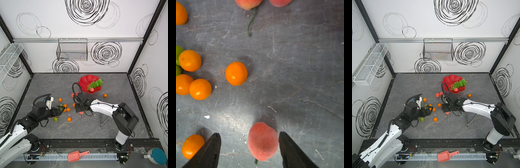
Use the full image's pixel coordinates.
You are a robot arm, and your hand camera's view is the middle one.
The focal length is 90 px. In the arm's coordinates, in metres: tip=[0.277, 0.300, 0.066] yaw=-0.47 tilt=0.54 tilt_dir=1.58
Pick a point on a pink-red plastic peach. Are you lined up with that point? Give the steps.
Pink-red plastic peach: at (262, 142)
Going straight down, the gripper lands at: (256, 121)
Offset right in the picture ≈ 0.012 m
Offset up in the picture ≈ -0.014 m
Picture right, in the arm's axes = (cos(yaw), sin(yaw)) = (cos(-0.47), sin(-0.47)) = (0.892, -0.453)
Picture up, in the arm's axes = (-sin(yaw), cos(yaw)) = (0.453, 0.892)
Move = offset right × picture right + offset up × picture up = 0.012 × (0.892, -0.453) + (-0.014) × (0.453, 0.892) = (0.004, -0.018) m
Target = tip + move = (0.277, 0.300) + (0.004, -0.018) = (0.281, 0.282) m
Distance to move = √(0.004² + (-0.018)²) = 0.018 m
Lined up (within 0.02 m)? 0.018 < 0.02, so yes
